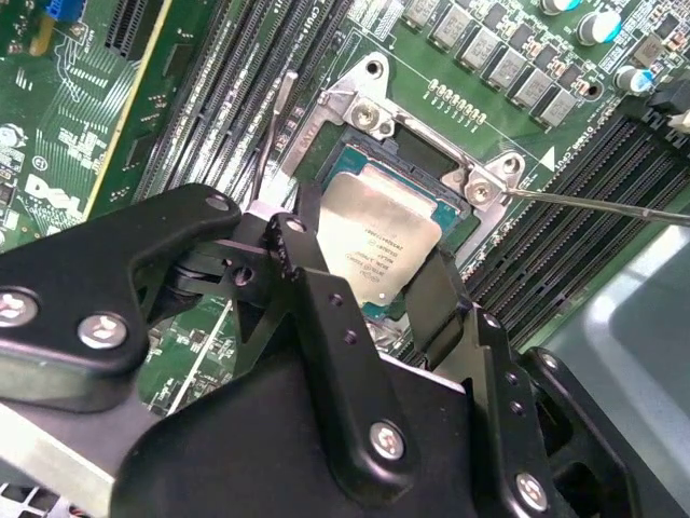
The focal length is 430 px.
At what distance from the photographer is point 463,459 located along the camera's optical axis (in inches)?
2.93

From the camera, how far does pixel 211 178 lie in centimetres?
14.9

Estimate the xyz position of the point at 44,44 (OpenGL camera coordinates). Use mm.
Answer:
(-89, 63, -126)

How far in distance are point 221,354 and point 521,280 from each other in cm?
12.9

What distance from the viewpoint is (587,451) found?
93mm

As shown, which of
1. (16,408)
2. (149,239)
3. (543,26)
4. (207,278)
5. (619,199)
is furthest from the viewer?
(619,199)

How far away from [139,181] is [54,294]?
3.74 inches

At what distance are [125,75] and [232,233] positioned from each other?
0.074 meters

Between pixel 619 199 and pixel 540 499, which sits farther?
pixel 619 199

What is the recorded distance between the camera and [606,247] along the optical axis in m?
0.158

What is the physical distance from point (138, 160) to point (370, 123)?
74 mm

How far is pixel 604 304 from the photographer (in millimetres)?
166

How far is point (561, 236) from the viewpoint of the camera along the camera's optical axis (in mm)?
156

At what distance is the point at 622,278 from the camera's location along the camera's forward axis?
16.3 cm

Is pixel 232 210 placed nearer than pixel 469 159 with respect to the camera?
Yes

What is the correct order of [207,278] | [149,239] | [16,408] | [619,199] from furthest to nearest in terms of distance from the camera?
[619,199]
[207,278]
[149,239]
[16,408]

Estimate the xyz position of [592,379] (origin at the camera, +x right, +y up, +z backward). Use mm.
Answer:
(90, -44, -153)

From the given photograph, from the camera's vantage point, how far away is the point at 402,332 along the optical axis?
175 mm

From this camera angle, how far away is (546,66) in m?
0.131

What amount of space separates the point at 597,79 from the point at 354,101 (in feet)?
0.254

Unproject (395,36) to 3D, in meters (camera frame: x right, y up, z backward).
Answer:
(0.016, 0.067, -0.129)

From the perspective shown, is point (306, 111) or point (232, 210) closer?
point (232, 210)

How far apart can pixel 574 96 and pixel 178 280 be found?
0.130m
